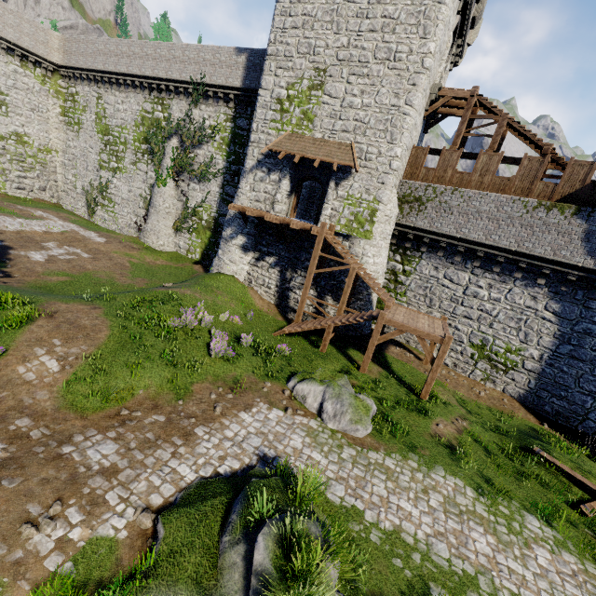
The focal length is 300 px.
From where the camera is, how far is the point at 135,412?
905 cm

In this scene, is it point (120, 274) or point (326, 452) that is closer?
point (326, 452)

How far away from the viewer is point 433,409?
13.4 metres

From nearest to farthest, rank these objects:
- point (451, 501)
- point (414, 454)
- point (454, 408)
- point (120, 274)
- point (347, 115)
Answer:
1. point (451, 501)
2. point (414, 454)
3. point (454, 408)
4. point (347, 115)
5. point (120, 274)

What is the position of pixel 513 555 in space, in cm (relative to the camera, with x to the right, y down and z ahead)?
(566, 676, 782)

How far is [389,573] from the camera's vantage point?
663 centimetres

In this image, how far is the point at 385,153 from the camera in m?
16.5

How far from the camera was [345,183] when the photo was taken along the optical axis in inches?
694

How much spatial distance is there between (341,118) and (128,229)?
75.0 feet

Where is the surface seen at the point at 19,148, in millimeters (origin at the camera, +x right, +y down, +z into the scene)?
(-26703, -14310, 28531)

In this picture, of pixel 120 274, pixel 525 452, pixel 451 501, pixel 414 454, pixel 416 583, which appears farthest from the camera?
pixel 120 274

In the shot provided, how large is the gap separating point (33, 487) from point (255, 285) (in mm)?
15674

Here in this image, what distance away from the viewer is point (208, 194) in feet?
81.1

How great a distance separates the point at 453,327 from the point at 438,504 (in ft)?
36.7

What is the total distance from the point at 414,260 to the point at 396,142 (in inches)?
272

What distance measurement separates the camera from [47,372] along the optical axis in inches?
356

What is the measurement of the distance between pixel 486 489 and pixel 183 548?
30.5ft

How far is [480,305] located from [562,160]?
8169mm

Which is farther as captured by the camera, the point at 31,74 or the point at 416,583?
the point at 31,74

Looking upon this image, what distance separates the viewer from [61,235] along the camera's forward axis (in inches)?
907

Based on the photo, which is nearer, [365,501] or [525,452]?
[365,501]

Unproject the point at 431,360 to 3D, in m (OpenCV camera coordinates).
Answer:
(6.07, 2.85, 13.53)

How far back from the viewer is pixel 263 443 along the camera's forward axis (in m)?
9.26
